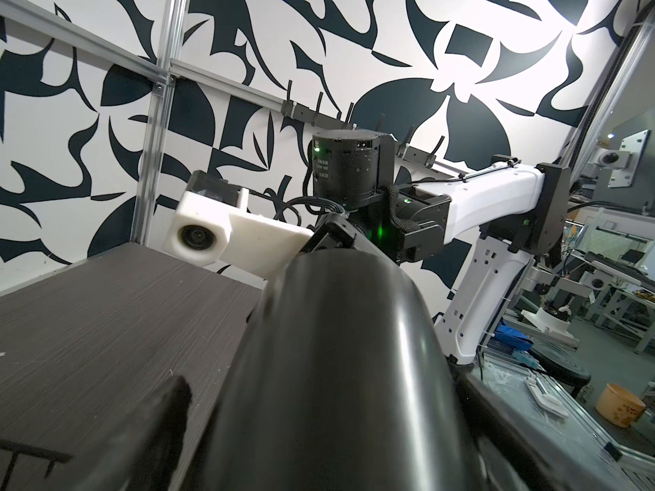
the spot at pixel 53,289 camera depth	48.9 cm
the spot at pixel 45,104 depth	44.6 cm
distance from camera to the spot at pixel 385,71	66.3 cm
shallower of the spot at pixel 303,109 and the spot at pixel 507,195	The spot at pixel 507,195
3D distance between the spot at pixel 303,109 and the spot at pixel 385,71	21.6 cm
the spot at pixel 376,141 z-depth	22.3 cm
